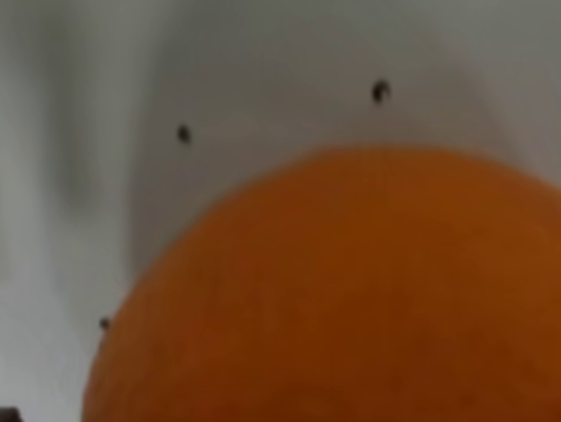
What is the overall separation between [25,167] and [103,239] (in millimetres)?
14

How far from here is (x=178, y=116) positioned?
0.125 m

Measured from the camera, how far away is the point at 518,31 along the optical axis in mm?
118

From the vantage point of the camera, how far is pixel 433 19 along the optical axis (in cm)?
11.8

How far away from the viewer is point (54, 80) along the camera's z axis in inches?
4.92

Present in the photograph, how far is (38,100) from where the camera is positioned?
12.6cm

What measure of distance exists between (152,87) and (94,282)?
0.030 m

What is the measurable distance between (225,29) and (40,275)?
4.4 centimetres

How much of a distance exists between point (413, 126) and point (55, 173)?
0.049 metres

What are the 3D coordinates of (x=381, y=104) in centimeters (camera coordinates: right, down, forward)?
(1.3, -1.4, 12.3)

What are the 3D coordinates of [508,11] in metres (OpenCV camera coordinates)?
(0.029, -0.025, 0.117)

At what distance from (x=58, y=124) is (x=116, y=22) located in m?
0.016

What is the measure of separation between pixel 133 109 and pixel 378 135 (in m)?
0.033

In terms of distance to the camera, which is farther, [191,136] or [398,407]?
[191,136]

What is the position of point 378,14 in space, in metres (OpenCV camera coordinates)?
(0.013, -0.025, 0.119)

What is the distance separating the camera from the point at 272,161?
0.127 m

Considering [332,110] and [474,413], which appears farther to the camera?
[332,110]

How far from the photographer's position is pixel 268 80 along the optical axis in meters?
0.123

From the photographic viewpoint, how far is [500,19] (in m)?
0.117

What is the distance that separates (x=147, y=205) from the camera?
0.425 feet
